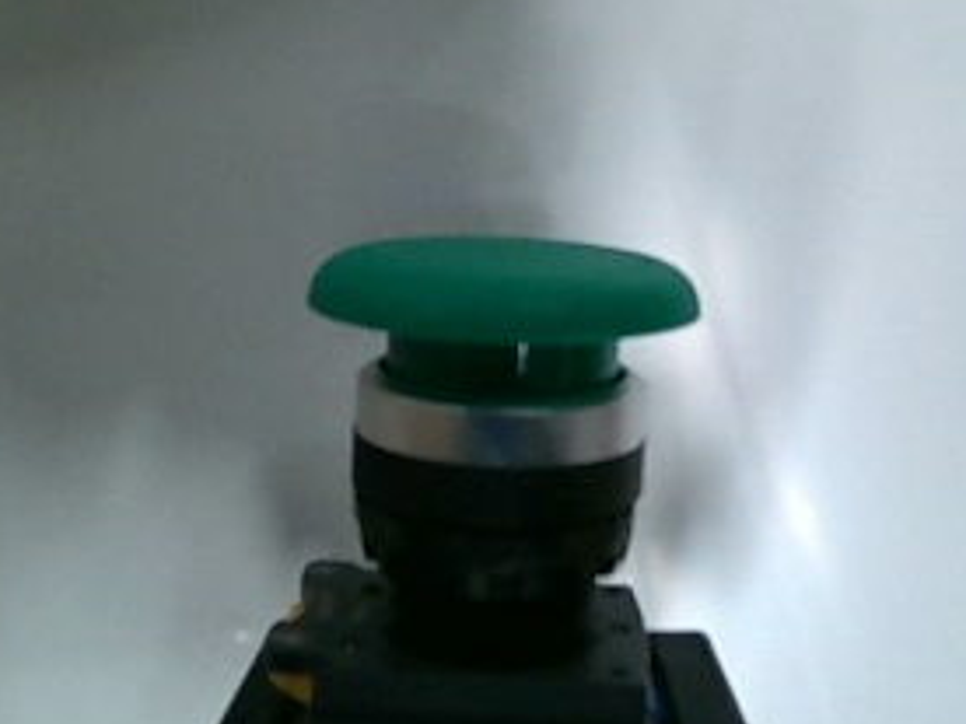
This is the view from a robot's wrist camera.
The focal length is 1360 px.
- What distance separates the green cap located at (488, 316) from the camera (inches)? Just the number.
= 5.3
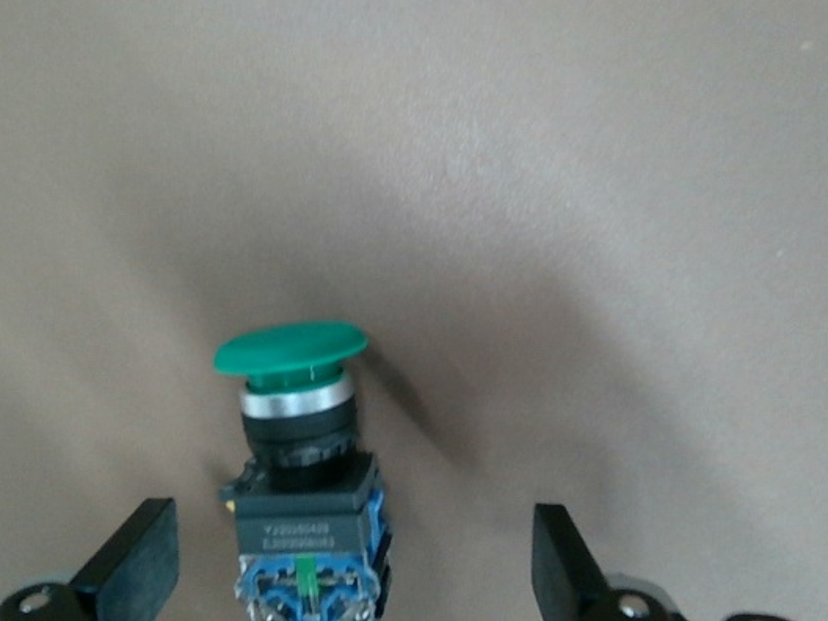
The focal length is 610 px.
- What distance separates the green cap located at (290, 356) from the camera (inches)? Just the number.
= 5.6
